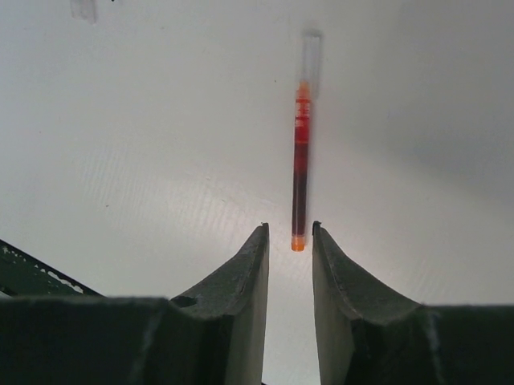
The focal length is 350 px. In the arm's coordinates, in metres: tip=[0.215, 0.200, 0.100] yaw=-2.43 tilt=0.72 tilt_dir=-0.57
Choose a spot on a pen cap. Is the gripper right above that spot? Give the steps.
Pen cap: pixel (312, 36)
Going straight down, the gripper lands at: (326, 188)
Error right in the image ≈ -0.011 m
Error up in the image ≈ 0.101 m
Image right, in the arm's axes = (cos(yaw), sin(yaw)) = (cos(-2.43), sin(-2.43)) = (-0.757, -0.653)
Image up, in the arm's axes = (-sin(yaw), cos(yaw)) = (0.653, -0.757)
Move = error right × image right + error up × image up = -0.011 × (-0.757, -0.653) + 0.101 × (0.653, -0.757) = (0.074, -0.069) m
Goal = tip + move = (0.215, 0.200) + (0.074, -0.069) = (0.289, 0.131) m
Length of the move = √(0.074² + (-0.069)²) = 0.101 m
Lined up (within 0.02 m)? 0.101 ≥ 0.02, so no
